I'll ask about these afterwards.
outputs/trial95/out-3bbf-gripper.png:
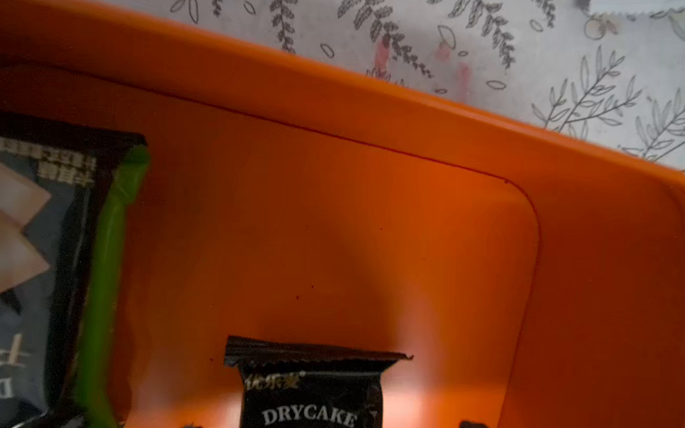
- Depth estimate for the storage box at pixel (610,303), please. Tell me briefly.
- Roughly 9.5 centimeters.
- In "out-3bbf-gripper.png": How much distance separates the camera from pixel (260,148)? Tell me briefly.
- Looks like 11.1 centimeters.
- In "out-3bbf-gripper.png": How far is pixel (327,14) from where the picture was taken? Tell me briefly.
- Depth: 11.5 centimeters.
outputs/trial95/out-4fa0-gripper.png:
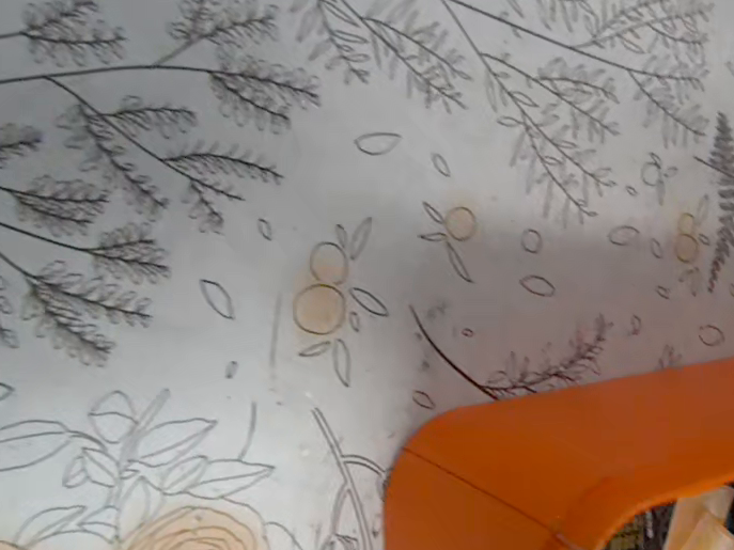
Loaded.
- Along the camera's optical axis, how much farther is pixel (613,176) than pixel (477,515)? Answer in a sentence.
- My estimate is 5.7 centimeters.
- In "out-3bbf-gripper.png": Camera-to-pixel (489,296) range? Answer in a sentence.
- It's roughly 12.6 centimeters from the lens.
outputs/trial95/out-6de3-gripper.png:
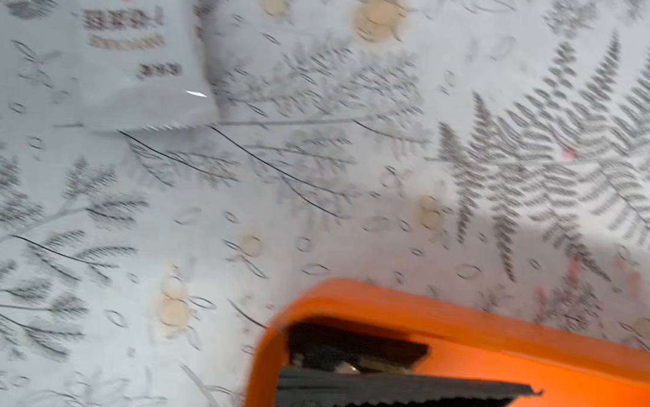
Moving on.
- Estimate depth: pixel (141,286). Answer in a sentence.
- I'd estimate 18.6 centimeters.
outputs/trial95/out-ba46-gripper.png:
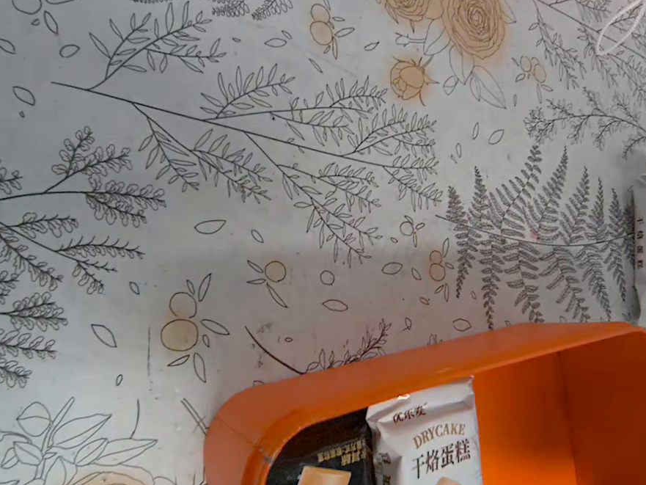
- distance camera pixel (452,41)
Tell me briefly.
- Estimated at 24.8 centimeters.
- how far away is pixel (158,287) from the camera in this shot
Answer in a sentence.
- It's about 17.7 centimeters away.
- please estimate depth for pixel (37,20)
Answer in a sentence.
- It's about 17.3 centimeters away.
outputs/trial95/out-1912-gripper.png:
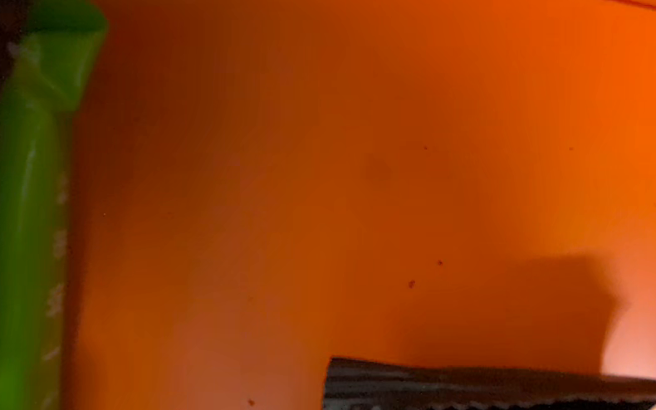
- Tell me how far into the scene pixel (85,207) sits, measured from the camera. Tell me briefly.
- Roughly 10.4 centimeters.
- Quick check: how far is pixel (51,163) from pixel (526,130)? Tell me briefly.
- approx 6.9 centimeters
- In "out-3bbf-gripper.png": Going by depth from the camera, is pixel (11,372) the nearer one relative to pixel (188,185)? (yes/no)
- Yes.
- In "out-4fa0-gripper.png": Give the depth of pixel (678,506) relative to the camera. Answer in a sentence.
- The depth is 19.9 centimeters.
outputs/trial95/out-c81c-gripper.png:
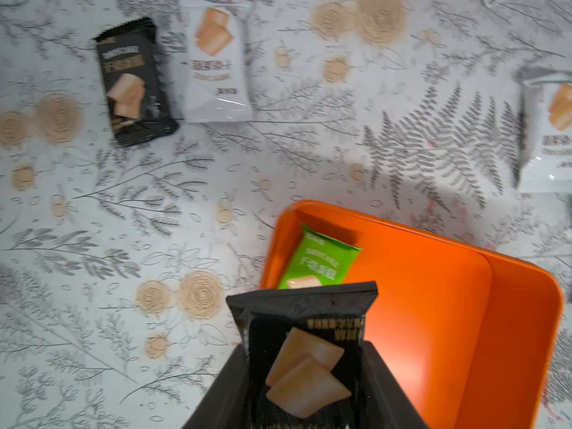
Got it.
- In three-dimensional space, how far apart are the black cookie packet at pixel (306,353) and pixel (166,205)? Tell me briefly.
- Straight line: 17.5 centimeters.
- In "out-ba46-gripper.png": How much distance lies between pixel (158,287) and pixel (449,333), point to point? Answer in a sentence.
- The distance is about 13.0 centimeters.
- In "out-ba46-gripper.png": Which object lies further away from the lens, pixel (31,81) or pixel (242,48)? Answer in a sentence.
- Pixel (242,48) is further.
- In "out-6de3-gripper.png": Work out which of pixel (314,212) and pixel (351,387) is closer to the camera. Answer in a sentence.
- Pixel (351,387) is in front.
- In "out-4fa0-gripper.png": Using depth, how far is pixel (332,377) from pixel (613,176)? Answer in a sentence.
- I get 9.6 centimeters.
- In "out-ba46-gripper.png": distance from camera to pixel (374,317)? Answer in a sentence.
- The camera is 21.1 centimeters from pixel (374,317).
